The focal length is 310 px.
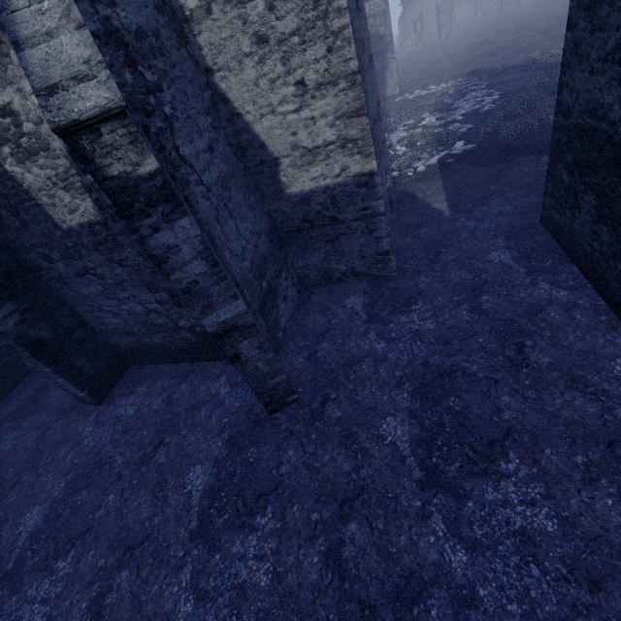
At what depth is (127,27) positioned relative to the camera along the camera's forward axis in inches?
156

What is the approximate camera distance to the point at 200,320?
639 cm

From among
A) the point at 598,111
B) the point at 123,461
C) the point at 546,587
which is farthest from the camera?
the point at 123,461

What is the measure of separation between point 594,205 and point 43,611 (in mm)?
10262

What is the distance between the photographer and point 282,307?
7.21 m

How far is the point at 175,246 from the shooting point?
3.71 meters

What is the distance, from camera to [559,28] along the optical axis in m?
25.7

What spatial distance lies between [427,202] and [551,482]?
8391mm

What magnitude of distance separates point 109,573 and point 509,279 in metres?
8.36

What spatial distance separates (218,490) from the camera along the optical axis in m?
4.86

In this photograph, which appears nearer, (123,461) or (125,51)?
(125,51)

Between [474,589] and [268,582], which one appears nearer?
[474,589]

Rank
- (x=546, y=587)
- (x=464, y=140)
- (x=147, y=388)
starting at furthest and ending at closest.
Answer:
(x=464, y=140) → (x=147, y=388) → (x=546, y=587)

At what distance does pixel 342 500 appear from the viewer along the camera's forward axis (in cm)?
420

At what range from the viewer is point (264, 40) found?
5043 mm

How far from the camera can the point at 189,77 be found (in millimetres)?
4988

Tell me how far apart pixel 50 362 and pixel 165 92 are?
5.83 metres

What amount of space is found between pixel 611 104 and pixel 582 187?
1356 millimetres

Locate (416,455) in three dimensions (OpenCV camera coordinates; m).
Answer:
(1.48, 2.02, 4.32)

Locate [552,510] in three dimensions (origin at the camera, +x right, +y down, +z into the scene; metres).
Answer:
(2.68, 2.22, 3.44)

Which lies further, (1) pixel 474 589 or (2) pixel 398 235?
(2) pixel 398 235

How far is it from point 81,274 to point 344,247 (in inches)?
218

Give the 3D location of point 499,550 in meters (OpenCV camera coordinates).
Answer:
(2.03, 2.58, 3.33)
